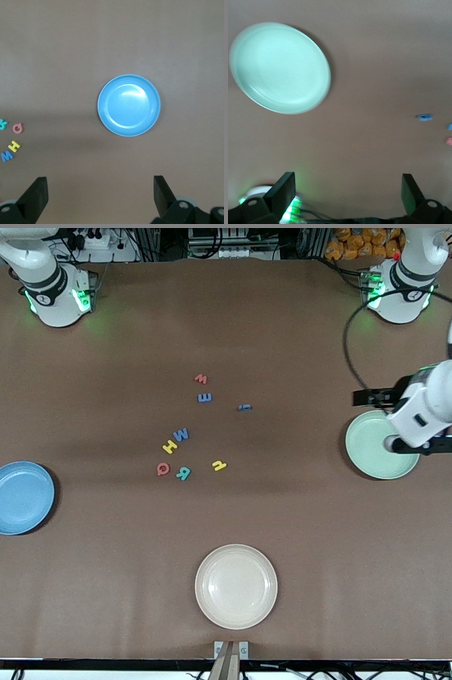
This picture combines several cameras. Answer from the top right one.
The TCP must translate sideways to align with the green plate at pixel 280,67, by 16.9 centimeters left.
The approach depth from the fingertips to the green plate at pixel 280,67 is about 25.0 centimeters.
